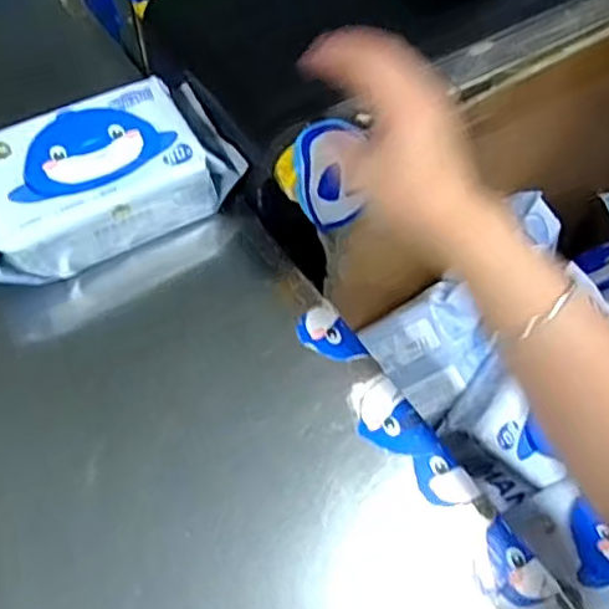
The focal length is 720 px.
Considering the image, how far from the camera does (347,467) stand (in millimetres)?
500

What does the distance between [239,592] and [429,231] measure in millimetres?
256

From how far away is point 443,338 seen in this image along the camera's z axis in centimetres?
64.9

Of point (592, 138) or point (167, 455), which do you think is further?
point (592, 138)

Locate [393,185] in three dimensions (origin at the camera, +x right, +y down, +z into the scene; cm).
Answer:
(5.3, -7.1, 42.0)

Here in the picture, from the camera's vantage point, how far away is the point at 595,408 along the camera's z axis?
38.8 cm

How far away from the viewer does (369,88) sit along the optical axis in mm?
401

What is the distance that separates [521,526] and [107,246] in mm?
376

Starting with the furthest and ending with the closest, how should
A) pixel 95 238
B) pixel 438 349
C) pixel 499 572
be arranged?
1. pixel 438 349
2. pixel 95 238
3. pixel 499 572

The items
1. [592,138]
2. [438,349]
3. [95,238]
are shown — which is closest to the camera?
[95,238]

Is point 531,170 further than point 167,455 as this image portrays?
Yes

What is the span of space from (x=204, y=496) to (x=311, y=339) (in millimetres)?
133

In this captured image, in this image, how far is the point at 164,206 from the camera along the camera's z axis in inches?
21.55

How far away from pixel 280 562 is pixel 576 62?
57.6 centimetres

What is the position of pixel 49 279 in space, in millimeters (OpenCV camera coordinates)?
(-190, -20, 544)

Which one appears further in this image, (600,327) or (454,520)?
(454,520)

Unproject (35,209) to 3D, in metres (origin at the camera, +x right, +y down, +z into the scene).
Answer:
(-0.188, -0.067, 0.505)

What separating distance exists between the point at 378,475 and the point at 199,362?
15.3 centimetres

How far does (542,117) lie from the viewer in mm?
772

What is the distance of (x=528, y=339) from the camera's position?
40.6 cm

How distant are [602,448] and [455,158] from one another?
0.586 ft

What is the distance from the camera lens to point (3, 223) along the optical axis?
496mm

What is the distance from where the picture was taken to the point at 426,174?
0.408 metres
